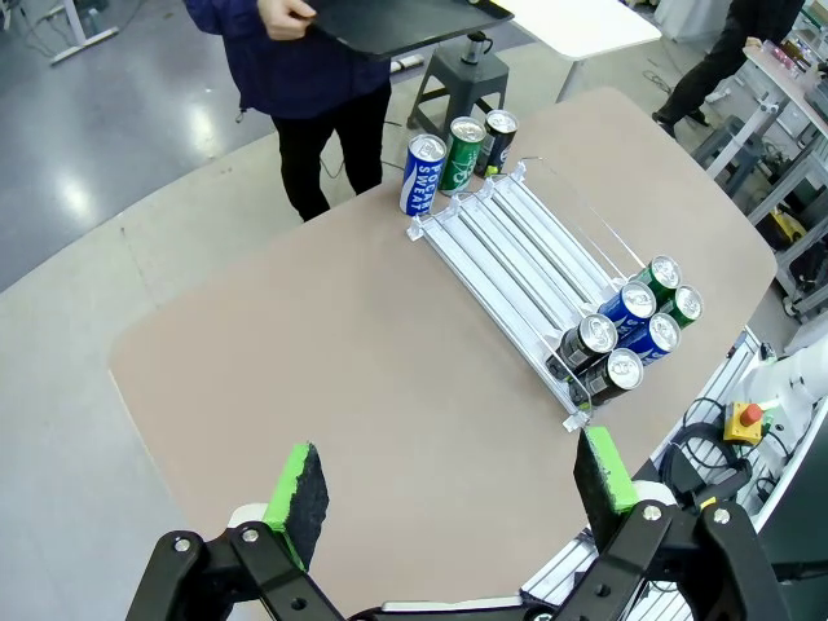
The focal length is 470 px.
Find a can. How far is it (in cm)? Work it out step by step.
Pixel: (427, 149)
Edges: (403, 171), (438, 179)
Size in pixels = sqrt((438 - 403)^2 + (179 - 171)^2) = 36 px
Actual size ≈ 5.1 cm
Depth = focal length * actual size / size in pixels = 470 * 5.1 / 36 = 66.6 cm
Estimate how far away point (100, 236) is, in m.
1.556
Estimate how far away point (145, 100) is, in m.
1.880
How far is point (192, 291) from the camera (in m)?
0.618
